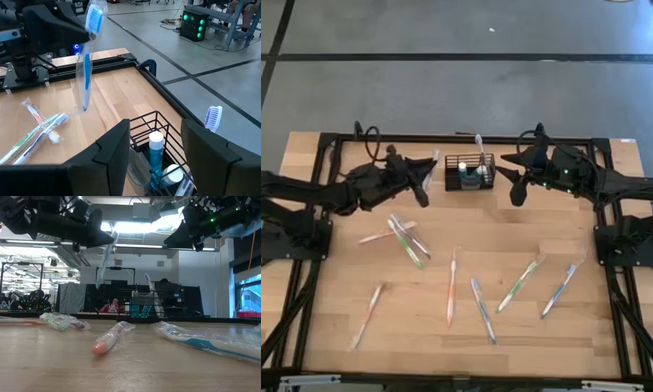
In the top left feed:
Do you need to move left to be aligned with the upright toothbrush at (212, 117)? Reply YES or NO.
NO.

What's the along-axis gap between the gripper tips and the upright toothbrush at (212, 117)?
About 106 mm.

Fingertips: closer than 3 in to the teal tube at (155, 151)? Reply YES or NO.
NO.

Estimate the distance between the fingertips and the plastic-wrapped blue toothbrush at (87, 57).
About 170 mm.

